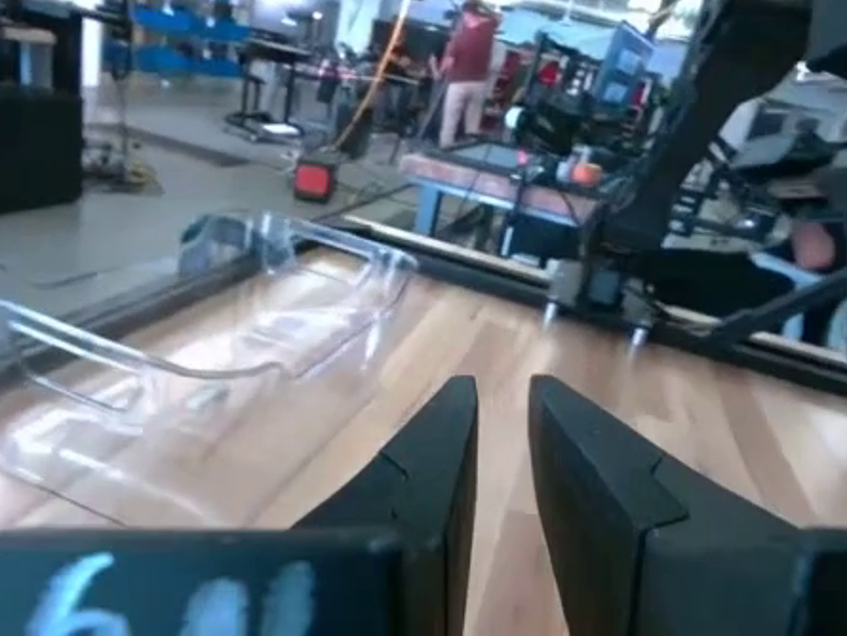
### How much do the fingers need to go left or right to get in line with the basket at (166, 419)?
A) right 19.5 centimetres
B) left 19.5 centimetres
B

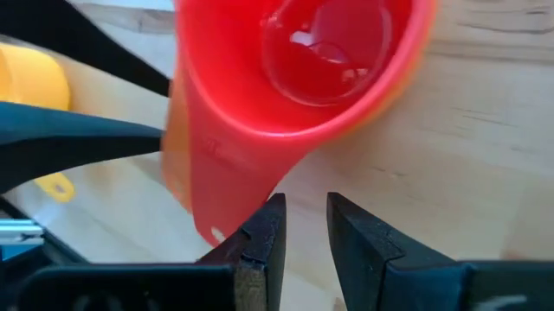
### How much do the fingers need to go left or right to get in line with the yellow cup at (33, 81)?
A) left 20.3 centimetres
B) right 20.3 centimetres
A

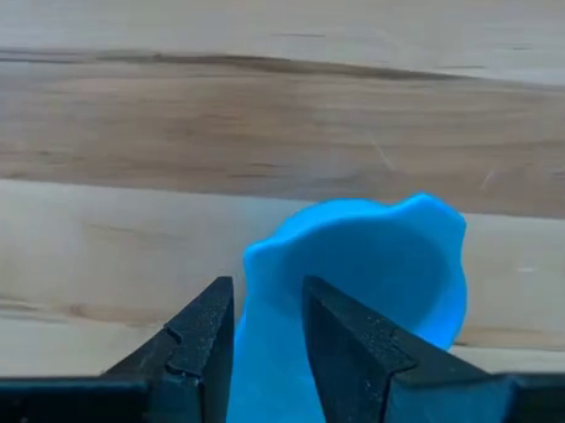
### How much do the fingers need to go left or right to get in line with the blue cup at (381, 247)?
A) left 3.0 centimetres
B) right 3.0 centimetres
B

